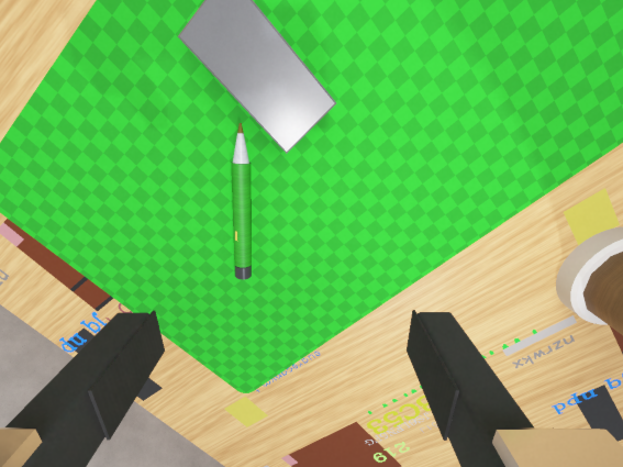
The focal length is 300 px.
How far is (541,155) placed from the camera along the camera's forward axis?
23.9 centimetres

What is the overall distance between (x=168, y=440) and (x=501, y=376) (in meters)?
0.622

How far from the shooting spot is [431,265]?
0.275 metres

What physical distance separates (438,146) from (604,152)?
12.8 centimetres

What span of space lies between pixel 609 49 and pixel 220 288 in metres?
0.348

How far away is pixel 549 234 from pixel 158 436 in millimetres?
723

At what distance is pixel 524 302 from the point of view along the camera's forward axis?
0.951ft

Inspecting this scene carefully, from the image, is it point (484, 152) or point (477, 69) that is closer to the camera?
point (477, 69)

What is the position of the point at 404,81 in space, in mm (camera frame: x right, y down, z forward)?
(66, -108, 220)

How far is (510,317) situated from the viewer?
0.296 meters

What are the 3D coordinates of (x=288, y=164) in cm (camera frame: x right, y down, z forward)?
(-1.9, -5.5, 24.1)

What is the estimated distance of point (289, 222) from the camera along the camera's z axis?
25.9cm

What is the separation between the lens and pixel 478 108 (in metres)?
0.227

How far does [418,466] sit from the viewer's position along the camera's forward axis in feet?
1.255

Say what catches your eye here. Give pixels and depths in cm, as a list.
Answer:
- marker [242,208]: 23.9 cm
- block [256,64]: 17.2 cm

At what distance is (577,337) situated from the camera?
30.6cm

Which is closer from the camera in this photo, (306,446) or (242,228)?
(242,228)
